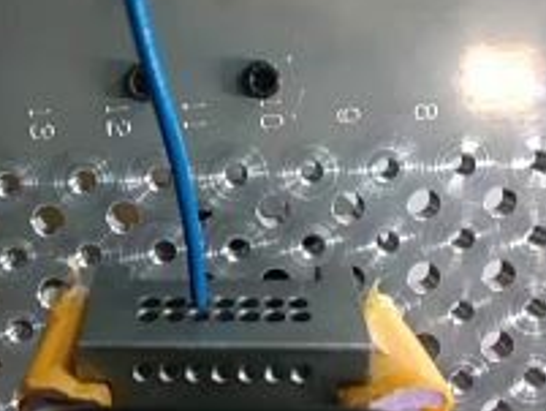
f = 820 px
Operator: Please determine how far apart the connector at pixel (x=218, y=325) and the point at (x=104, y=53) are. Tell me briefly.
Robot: Looks like 11.6cm.
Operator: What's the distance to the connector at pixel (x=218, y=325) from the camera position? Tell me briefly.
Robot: 11.1cm from the camera.
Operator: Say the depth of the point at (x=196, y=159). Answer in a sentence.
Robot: I'd say 21.4cm.
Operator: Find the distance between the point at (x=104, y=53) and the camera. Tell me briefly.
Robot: About 20.6cm.
